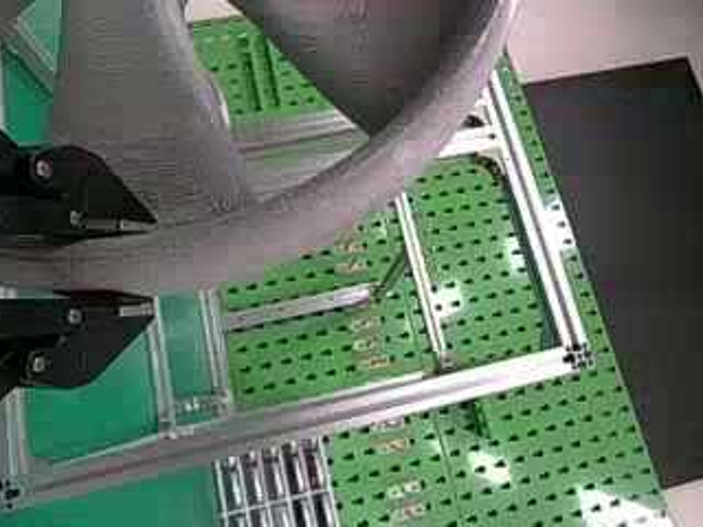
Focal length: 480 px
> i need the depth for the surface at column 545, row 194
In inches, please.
roughly 51.9 inches
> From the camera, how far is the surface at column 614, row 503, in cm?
roughly 113.0 centimetres
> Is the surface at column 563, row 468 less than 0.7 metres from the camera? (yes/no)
no
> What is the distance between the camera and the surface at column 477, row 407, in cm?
roughly 112.5 centimetres
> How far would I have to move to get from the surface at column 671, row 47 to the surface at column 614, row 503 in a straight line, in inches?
roughly 57.2 inches
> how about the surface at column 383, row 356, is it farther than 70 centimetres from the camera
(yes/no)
yes
